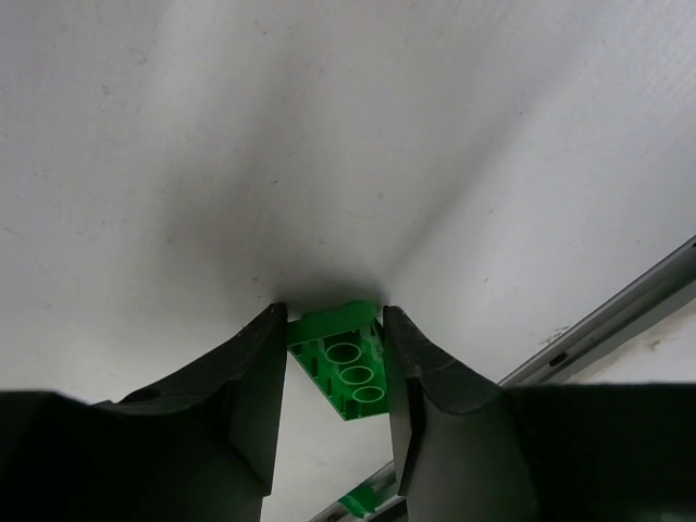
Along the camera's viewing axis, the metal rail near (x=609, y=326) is 17.4 cm out.
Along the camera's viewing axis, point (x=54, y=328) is 14.7 cm out.
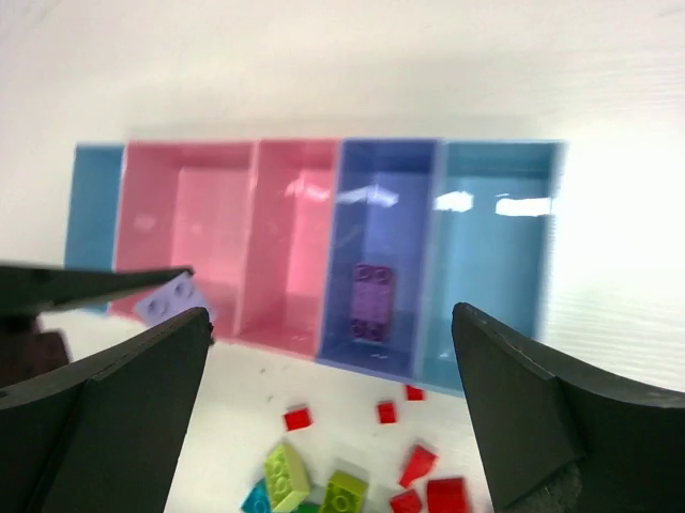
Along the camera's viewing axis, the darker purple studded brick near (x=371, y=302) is 35.2 cm out.
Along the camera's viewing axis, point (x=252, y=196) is 34.2 cm out.
